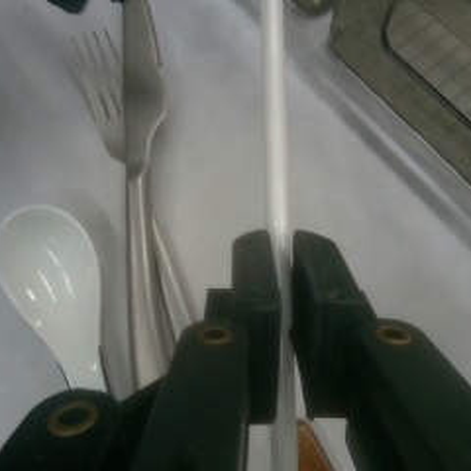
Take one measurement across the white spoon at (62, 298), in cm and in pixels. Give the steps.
Real size ~ 3.7 cm
Opposite edges: (12, 301), (98, 296)
Apparent size = sqrt((98 - 12)**2 + (301 - 296)**2) = 86 px
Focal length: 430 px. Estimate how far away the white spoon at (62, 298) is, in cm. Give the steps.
Distance = focal length * real size / apparent size = 430 * 3.7 / 86 = 18.5 cm
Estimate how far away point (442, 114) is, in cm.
18.6
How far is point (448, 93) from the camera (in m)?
0.176
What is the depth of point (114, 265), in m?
0.199
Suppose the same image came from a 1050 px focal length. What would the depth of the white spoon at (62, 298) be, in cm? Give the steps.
Distance = focal length * real size / apparent size = 1050 * 3.7 / 86 = 45.2 cm
